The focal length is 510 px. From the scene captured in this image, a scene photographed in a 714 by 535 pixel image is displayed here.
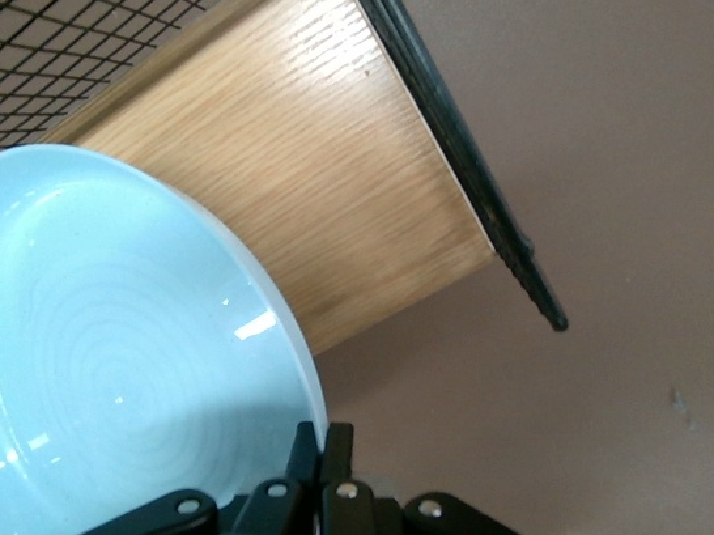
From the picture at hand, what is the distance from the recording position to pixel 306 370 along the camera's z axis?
143mm

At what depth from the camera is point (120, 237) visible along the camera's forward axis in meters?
0.162

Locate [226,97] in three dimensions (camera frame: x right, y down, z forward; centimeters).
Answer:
(-5.5, -7.2, 21.5)

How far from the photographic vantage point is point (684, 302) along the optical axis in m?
0.389

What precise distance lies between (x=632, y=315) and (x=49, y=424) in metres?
0.392

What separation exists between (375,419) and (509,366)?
0.123 meters

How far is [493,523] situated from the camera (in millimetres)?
105

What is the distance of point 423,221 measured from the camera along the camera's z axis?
0.224 meters

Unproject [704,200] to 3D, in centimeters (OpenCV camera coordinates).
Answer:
(25.4, -4.9, 36.5)

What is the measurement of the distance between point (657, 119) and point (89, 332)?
37.4cm

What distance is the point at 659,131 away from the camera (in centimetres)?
35.4

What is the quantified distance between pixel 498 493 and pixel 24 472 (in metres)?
0.386

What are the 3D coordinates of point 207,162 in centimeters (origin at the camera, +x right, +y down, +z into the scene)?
(-6.6, -4.6, 22.4)

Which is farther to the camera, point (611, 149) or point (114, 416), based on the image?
point (611, 149)

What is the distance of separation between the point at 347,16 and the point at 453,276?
0.118 m

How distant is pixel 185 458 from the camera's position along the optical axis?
0.596 feet

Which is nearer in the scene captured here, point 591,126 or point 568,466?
point 591,126

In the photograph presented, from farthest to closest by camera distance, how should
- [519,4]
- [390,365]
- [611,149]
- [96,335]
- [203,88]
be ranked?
1. [390,365]
2. [611,149]
3. [519,4]
4. [203,88]
5. [96,335]

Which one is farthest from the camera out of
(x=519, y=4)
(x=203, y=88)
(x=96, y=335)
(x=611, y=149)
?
(x=611, y=149)

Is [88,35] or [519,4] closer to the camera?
[519,4]

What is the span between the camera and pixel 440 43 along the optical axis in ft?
1.148

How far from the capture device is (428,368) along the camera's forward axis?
0.423 metres

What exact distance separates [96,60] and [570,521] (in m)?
0.552
